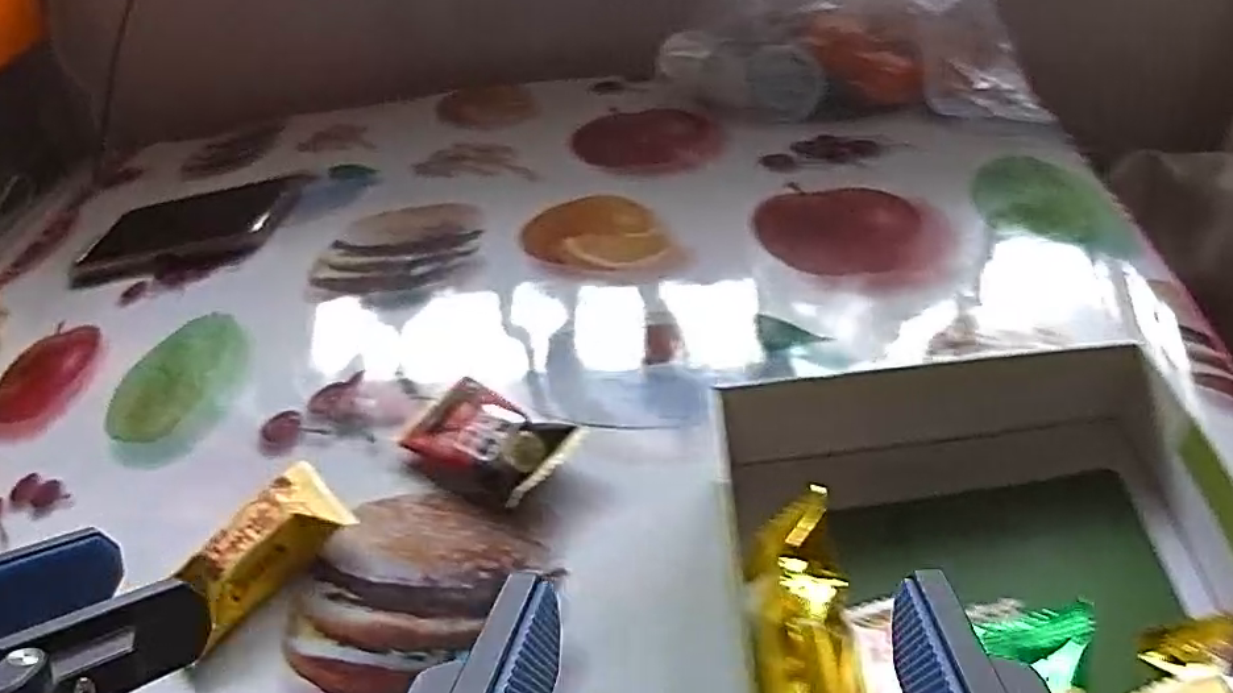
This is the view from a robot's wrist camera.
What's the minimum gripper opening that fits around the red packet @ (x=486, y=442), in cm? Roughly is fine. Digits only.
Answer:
4
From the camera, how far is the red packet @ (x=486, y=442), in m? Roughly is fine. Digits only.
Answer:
0.26
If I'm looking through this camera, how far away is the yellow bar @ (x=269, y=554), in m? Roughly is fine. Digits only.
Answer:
0.23
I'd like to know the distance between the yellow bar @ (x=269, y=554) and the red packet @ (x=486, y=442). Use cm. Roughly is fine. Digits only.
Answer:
8
